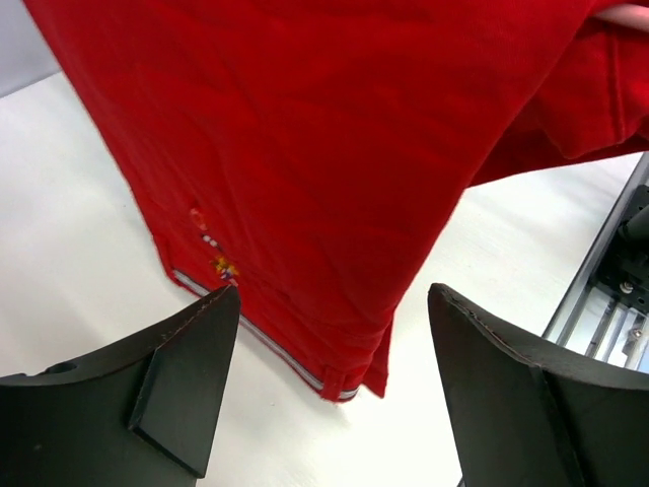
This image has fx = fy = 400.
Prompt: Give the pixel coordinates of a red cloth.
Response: (304, 152)

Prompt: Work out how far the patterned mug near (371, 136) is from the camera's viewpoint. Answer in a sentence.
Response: This photo doesn't show any patterned mug.

